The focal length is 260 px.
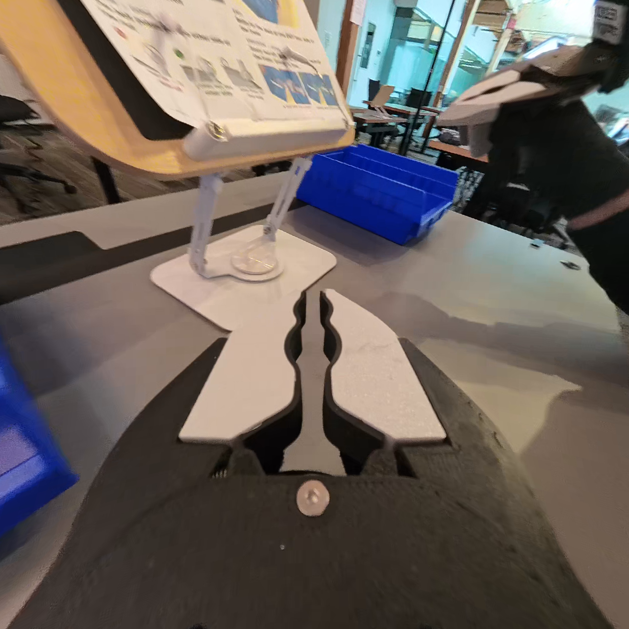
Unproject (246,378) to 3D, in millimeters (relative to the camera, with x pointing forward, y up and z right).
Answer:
(78, -19, -20)

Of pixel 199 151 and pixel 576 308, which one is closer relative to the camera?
pixel 199 151

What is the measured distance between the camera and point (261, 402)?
0.233 feet

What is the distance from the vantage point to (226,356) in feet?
0.28

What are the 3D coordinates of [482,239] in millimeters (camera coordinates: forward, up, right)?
(576, 164, 367)

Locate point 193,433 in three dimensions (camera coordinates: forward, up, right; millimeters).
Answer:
(64, -29, -29)

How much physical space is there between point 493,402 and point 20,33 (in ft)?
1.39

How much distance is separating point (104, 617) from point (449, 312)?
397 mm

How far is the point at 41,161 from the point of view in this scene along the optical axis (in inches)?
94.86

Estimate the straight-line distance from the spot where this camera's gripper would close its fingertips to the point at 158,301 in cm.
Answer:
23.9

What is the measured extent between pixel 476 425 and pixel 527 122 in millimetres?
364

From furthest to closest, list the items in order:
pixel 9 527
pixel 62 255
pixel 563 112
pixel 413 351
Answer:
pixel 62 255, pixel 563 112, pixel 9 527, pixel 413 351

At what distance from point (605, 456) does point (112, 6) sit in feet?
1.67

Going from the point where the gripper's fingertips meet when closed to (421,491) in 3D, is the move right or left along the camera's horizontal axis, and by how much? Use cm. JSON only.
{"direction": "right", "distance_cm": 2.0}

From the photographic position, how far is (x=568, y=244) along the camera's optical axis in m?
2.72

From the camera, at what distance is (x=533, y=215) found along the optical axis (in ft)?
6.07

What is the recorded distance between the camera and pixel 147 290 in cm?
31.3

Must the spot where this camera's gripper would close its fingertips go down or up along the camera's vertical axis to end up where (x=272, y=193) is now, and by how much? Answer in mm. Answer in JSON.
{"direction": "up", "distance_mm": 263}

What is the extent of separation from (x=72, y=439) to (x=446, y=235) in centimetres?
64.6

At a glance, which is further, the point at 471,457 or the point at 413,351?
the point at 413,351

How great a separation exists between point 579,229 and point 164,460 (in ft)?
1.53

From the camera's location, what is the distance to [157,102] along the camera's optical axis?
0.16 m

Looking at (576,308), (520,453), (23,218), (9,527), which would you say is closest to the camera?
(9,527)

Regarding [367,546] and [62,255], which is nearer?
[367,546]

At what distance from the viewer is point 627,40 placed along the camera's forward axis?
0.768 feet

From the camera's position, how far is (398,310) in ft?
1.16

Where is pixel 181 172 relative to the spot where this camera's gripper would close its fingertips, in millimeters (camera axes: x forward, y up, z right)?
(38, 87, -91)
